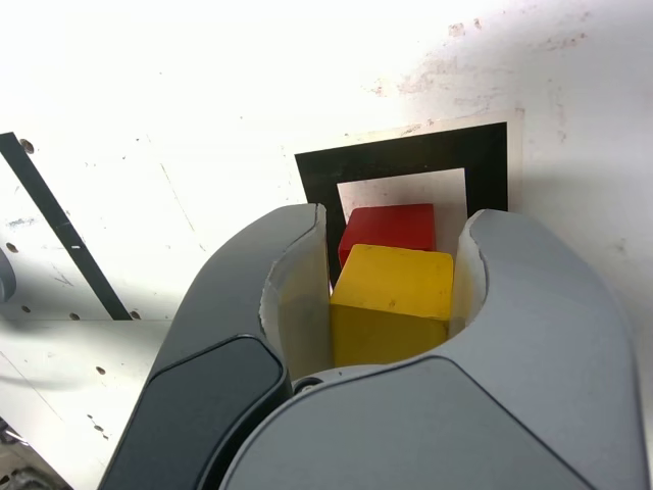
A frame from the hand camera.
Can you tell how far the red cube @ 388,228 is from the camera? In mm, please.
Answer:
184
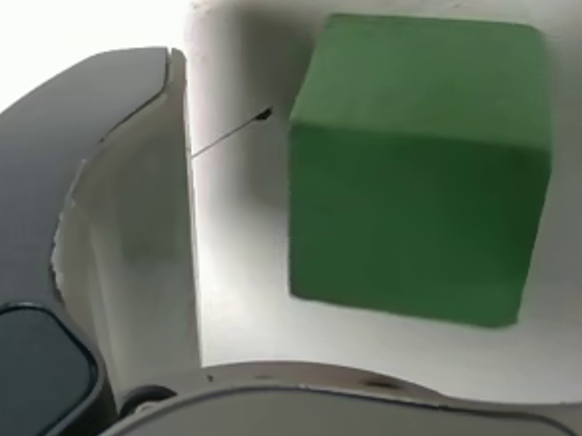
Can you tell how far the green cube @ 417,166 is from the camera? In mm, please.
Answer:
123
